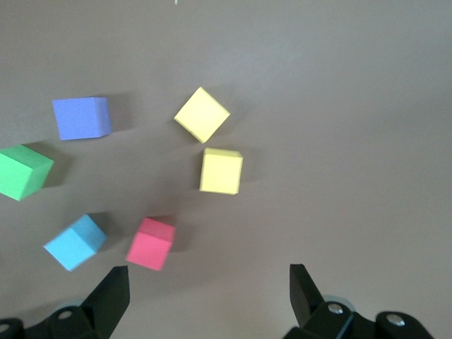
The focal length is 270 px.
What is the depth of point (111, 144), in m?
0.481
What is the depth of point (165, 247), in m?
0.471
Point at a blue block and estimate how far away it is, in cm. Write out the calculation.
Position in the image: (82, 239)
Edges: (66, 229), (88, 258)
Apparent size = sqrt((88 - 66)^2 + (258 - 229)^2) = 36 px
Real size: about 6.1 cm
Depth = focal length * real size / apparent size = 270 * 6.1 / 36 = 45.8 cm
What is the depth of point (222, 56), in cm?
46.0
